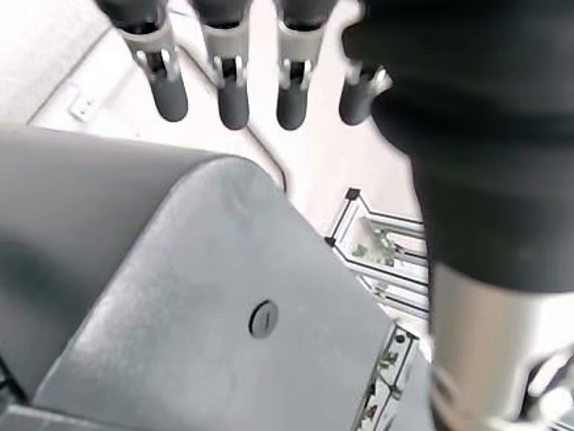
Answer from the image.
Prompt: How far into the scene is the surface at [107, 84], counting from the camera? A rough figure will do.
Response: 22 inches

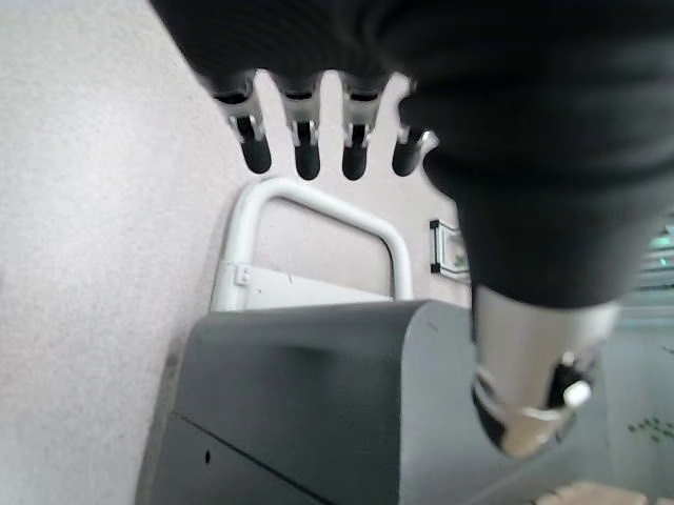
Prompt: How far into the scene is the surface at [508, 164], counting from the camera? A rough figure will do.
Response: 2 inches

